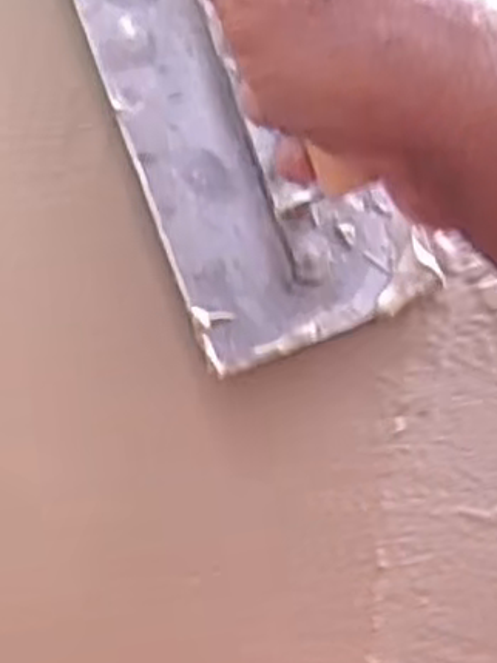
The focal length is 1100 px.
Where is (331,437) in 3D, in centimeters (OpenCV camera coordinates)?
(2.8, 3.5, 37.2)

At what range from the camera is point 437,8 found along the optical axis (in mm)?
258

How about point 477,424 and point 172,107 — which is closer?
point 172,107

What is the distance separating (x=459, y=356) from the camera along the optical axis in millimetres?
395

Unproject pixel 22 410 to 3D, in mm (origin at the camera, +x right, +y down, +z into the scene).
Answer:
(-70, 24, 340)

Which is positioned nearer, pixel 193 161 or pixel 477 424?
pixel 193 161

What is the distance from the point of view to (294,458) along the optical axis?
0.365 m

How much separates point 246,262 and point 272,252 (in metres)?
0.011

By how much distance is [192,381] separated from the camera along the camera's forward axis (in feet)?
1.162

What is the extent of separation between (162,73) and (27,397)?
11.2 cm

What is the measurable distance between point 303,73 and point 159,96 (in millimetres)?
95

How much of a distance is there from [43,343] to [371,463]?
0.119 metres

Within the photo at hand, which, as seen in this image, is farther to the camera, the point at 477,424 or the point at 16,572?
the point at 477,424

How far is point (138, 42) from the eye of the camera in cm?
35.0

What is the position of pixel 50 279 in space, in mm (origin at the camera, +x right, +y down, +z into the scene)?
(-62, -16, 343)

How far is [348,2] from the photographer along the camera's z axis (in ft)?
0.858

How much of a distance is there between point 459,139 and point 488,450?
0.171m

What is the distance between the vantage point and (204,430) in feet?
1.165

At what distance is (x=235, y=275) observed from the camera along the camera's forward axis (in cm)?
35.4

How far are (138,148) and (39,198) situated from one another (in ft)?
0.114

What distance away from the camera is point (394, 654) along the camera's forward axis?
0.373 metres
